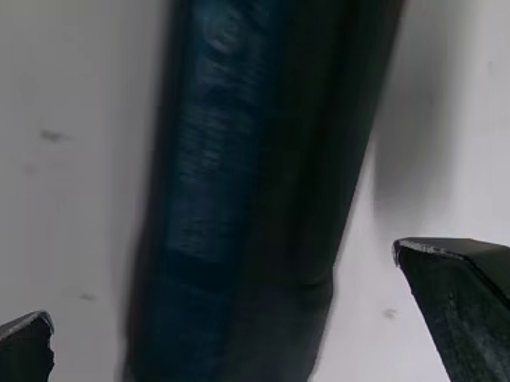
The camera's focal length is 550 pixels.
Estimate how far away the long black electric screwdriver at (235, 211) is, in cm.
9.0
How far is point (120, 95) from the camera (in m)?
0.101
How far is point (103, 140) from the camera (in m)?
0.105
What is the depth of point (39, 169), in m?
0.109
